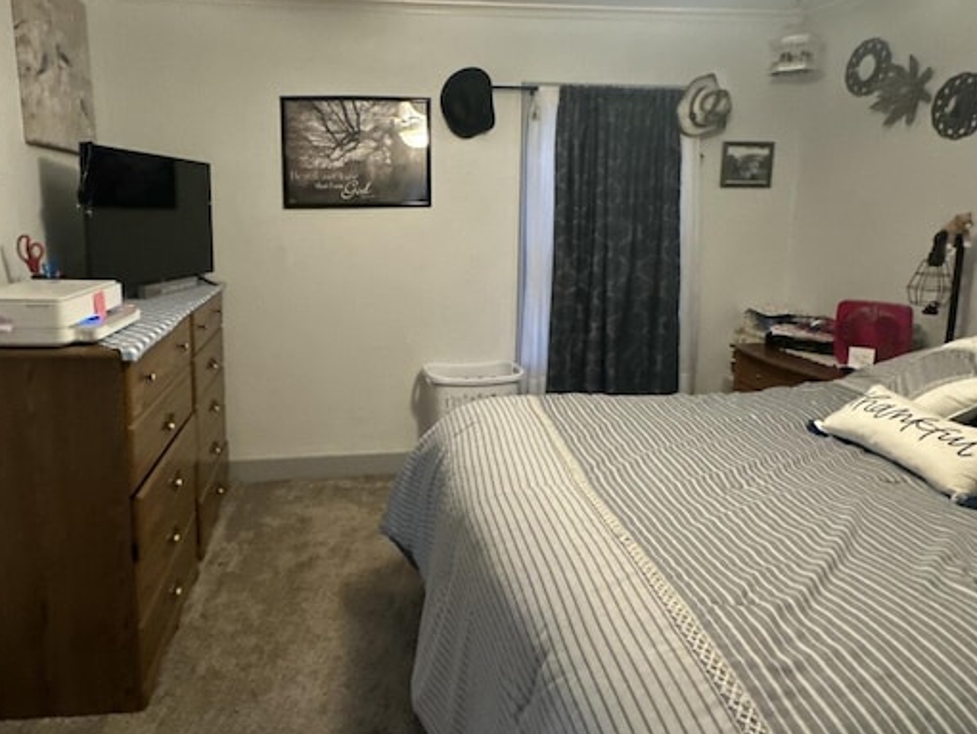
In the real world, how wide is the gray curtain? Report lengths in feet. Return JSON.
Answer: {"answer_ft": 1.9}
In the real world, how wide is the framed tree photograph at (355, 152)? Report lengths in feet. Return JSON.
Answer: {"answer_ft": 2.2}
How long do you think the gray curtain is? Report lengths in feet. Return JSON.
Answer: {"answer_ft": 4.7}
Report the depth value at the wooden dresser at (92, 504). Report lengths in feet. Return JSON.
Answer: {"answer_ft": 7.0}
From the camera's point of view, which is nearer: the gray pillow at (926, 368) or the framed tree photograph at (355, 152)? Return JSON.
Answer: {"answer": "gray pillow"}
